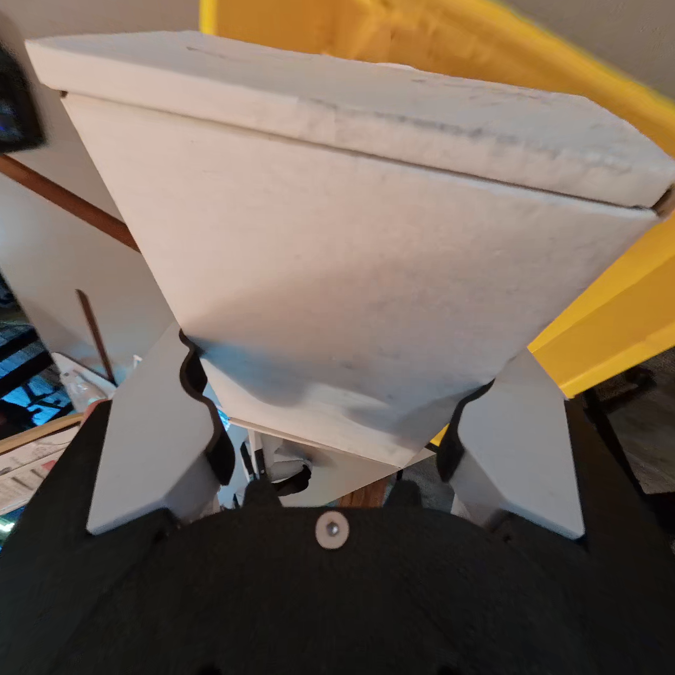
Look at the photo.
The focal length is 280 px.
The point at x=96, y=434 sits 2.8 inches from the camera.
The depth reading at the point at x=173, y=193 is 2.4 inches.
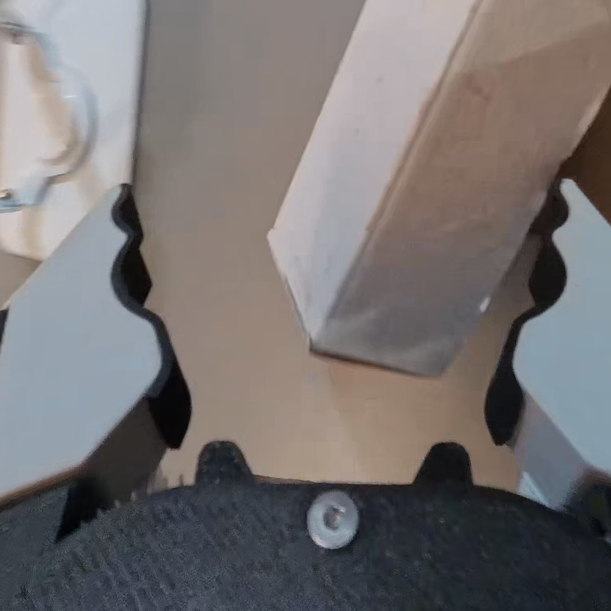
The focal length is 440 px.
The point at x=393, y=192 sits 4.8 inches from the camera.
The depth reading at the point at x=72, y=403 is 2.9 inches.
